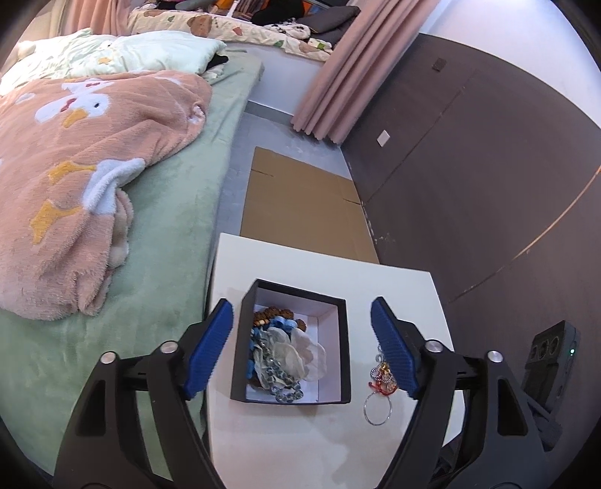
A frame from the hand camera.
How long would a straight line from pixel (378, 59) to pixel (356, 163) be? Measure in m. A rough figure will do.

0.80m

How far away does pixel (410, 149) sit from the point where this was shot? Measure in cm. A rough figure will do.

105cm

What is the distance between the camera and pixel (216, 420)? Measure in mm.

165mm

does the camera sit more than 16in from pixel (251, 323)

no

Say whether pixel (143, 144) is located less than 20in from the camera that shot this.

yes

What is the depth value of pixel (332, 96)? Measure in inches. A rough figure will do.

53in

